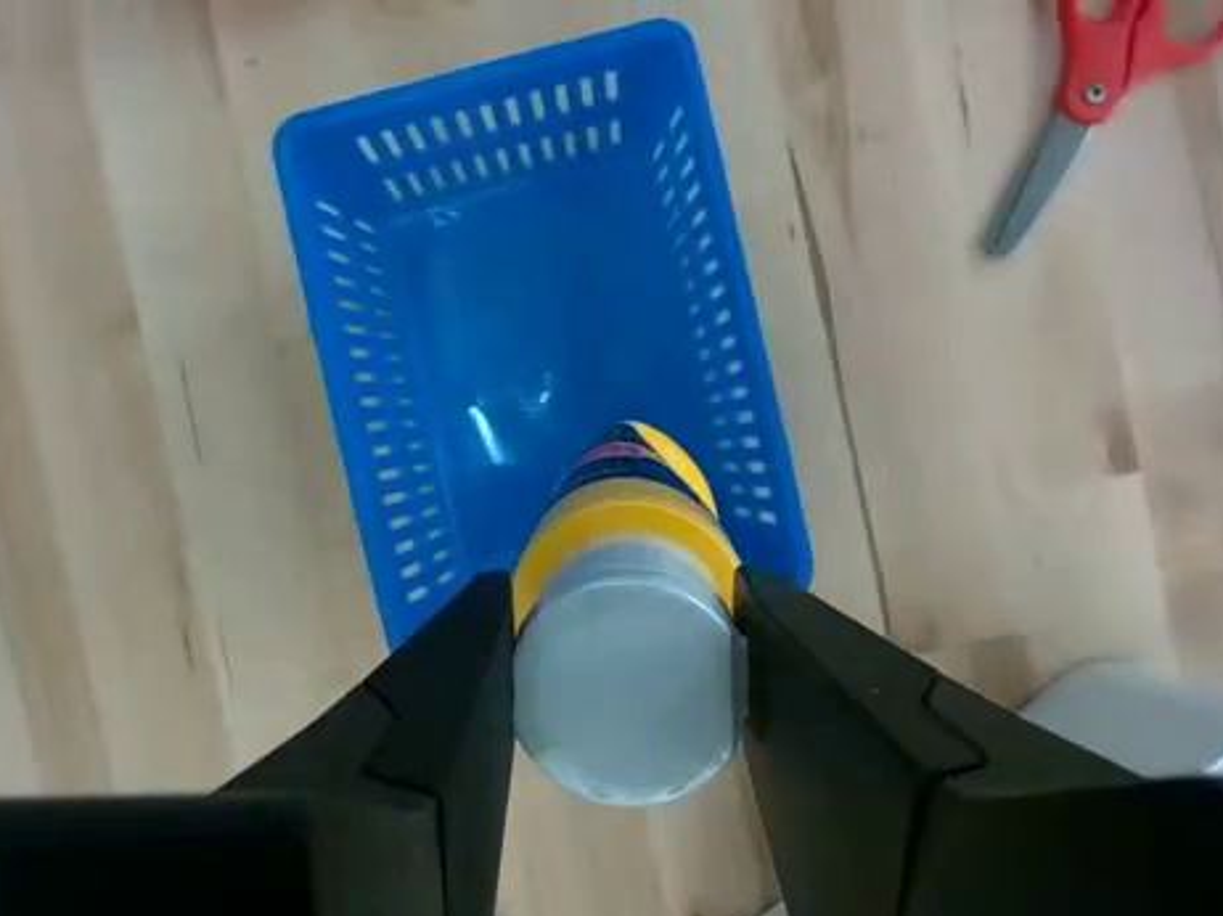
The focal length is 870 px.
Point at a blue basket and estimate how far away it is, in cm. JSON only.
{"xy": [517, 242], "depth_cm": 27.7}
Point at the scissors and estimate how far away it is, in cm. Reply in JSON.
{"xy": [1123, 48], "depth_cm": 26.0}
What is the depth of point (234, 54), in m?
0.284
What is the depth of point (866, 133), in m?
0.272
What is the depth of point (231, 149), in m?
0.285
